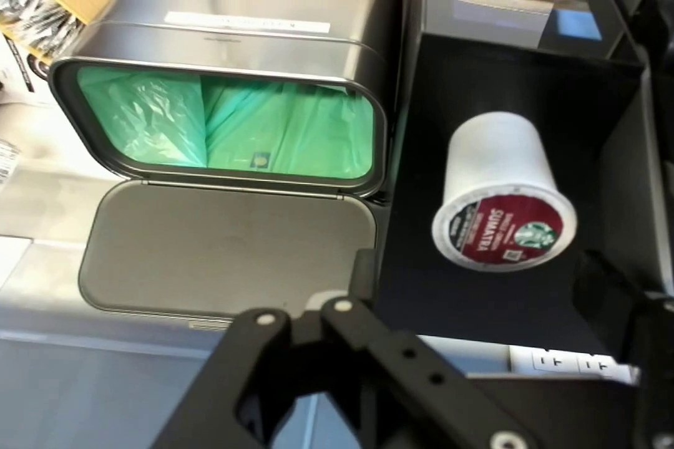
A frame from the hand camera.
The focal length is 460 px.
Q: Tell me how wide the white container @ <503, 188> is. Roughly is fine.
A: 45 millimetres.
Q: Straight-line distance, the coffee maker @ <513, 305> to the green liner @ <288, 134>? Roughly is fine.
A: 258 millimetres.
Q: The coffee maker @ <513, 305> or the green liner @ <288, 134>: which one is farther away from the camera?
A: The green liner.
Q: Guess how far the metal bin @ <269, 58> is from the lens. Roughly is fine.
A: 312 millimetres.
